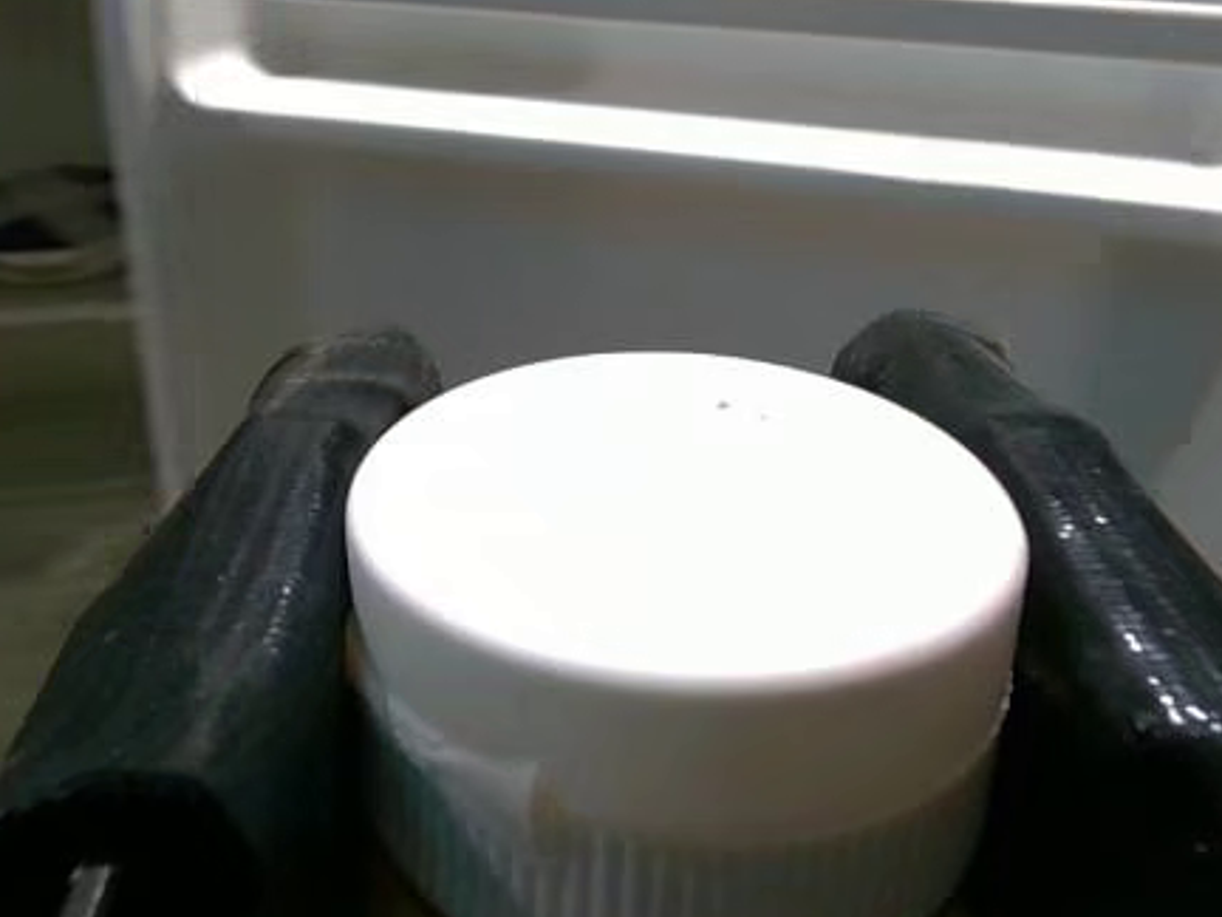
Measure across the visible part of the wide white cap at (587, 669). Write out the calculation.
Actual span ≈ 3.5 cm
Edge pixels: (357, 669), (1011, 669)
Apparent span = 1011 - 357 = 654 px
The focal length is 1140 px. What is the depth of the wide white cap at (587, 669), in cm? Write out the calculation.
Distance from the camera = focal length · actual span / apparent span = 1140 · 3.5 / 654 = 6.1 cm
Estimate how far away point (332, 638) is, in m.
0.061
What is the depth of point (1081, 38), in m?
0.282
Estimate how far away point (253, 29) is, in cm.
37.3
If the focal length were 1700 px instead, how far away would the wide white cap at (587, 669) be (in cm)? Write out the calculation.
Distance from the camera = focal length · actual span / apparent span = 1700 · 3.5 / 654 = 9.1 cm
